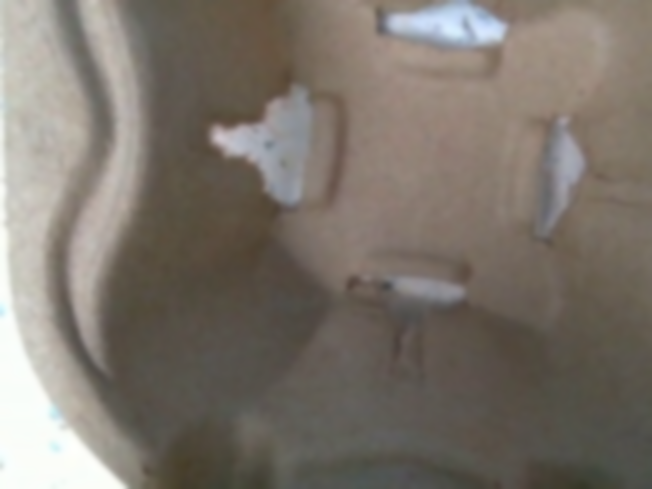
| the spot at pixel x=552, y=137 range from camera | 11.2 cm |
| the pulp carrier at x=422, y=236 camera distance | 11.6 cm |
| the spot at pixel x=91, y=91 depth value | 7.9 cm |
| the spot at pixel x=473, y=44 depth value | 11.2 cm |
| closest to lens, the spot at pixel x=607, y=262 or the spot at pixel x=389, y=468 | the spot at pixel x=389, y=468 |
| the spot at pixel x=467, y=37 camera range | 11.2 cm |
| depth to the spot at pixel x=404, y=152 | 11.5 cm |
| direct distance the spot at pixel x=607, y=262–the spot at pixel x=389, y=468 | 4.9 cm |
